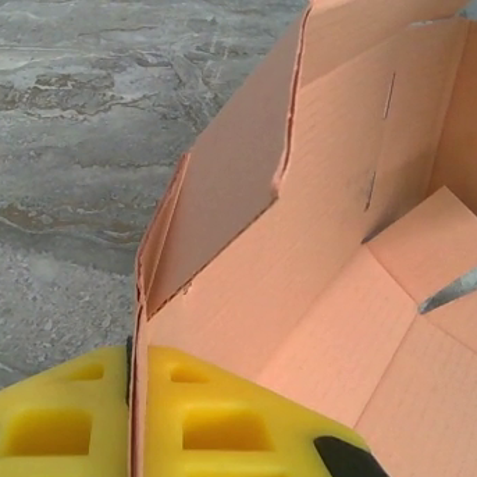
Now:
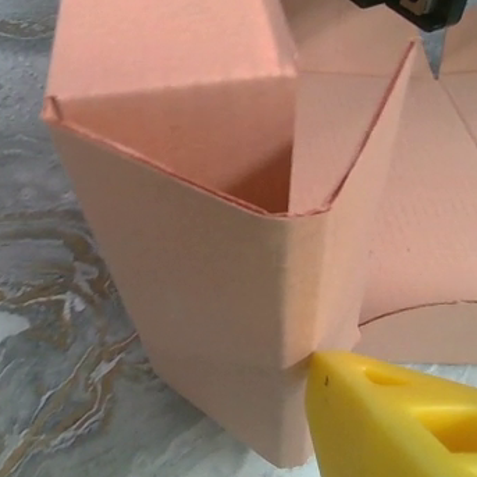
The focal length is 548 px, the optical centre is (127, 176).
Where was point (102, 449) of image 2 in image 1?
out of view
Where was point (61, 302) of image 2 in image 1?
out of view
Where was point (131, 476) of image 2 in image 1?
out of view
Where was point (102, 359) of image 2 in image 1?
out of view
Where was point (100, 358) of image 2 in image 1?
out of view
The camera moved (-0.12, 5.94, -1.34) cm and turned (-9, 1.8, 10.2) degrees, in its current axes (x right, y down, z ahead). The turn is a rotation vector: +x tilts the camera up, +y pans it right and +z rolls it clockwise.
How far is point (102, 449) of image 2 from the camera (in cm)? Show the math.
In image 1: out of view, so can't triangulate
Depth by eye ≈ 14.4 cm
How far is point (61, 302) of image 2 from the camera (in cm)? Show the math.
In image 1: out of view, so can't triangulate
Depth by eye ≈ 17.1 cm
